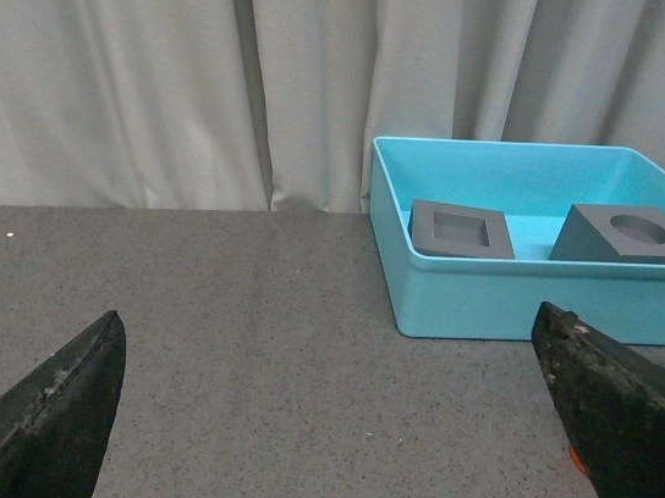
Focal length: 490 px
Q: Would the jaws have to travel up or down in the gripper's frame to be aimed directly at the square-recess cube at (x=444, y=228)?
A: Down
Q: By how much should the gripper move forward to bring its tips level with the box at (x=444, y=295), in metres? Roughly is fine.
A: Approx. 0.26 m
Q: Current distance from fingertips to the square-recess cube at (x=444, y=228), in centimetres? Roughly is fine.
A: Approx. 42 cm
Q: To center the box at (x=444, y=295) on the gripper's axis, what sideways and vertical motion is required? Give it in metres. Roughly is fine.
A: Right by 0.13 m, down by 0.19 m
